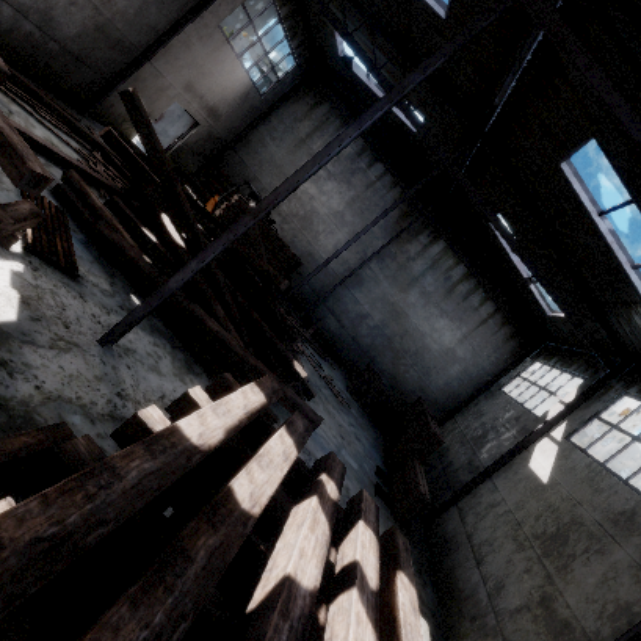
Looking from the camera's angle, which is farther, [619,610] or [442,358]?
[442,358]

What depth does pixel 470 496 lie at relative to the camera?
14.2 metres

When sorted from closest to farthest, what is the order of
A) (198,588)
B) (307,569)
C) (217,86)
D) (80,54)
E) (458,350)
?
(198,588)
(307,569)
(80,54)
(217,86)
(458,350)

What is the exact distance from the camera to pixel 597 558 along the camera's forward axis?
8395mm

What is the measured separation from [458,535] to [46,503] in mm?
12998

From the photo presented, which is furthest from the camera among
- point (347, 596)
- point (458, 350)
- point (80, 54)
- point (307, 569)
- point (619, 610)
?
point (458, 350)

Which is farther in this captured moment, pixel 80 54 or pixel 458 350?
pixel 458 350

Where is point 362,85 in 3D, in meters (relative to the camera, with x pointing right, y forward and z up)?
(1.83, 20.28, 9.38)

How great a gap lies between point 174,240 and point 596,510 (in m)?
10.2

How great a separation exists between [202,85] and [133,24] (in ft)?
14.2

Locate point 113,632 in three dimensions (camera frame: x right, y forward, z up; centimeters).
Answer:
(-64, 163, -98)

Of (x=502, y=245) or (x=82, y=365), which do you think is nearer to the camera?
(x=82, y=365)

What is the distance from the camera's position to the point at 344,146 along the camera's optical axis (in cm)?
687

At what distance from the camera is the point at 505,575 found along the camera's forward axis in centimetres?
993

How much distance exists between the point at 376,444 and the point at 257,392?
1384cm

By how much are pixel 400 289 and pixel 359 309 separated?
2.08 metres

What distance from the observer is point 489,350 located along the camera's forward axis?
2214 centimetres

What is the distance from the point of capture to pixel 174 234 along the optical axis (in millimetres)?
10780

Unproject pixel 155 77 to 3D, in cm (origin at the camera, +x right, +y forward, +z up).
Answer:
(-501, 1664, 758)

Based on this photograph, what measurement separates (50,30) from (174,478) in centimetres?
1407

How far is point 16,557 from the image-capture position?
157 centimetres

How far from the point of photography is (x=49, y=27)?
42.0 feet

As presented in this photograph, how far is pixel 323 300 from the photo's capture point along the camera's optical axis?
23092mm
